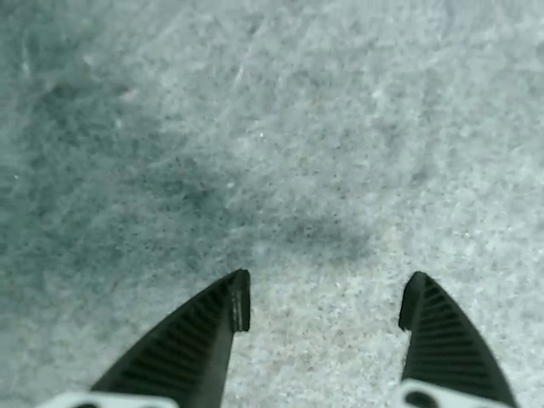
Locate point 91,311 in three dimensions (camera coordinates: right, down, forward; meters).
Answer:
(-0.067, 0.038, 0.137)

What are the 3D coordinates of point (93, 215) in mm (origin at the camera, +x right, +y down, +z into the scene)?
(-65, 4, 132)

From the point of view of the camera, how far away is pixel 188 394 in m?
0.079

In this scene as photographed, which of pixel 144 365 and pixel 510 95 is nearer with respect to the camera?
pixel 144 365

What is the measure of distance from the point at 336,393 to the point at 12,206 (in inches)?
5.30

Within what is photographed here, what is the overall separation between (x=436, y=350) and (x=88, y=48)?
5.30 inches

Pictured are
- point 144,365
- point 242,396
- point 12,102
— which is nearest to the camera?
point 144,365

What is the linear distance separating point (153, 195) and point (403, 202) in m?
0.087

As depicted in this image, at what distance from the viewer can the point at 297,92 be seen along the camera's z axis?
0.424 feet

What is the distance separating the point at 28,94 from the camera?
12.6 cm

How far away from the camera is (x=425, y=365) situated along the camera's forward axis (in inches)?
3.33

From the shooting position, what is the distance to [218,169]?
13.2 centimetres

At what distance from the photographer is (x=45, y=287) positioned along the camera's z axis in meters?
0.135

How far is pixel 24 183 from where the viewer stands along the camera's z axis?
13.0 centimetres

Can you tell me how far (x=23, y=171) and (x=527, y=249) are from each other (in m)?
0.179

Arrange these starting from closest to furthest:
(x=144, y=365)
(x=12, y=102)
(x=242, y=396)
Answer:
(x=144, y=365), (x=12, y=102), (x=242, y=396)

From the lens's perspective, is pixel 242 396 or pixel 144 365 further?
pixel 242 396

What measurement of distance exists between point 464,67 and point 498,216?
5.3 cm

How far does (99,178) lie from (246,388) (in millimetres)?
94

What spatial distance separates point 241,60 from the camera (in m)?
0.127

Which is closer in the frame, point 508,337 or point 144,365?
point 144,365

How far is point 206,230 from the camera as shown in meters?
0.135

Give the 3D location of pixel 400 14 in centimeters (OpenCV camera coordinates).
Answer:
(3.9, -6.3, 12.7)
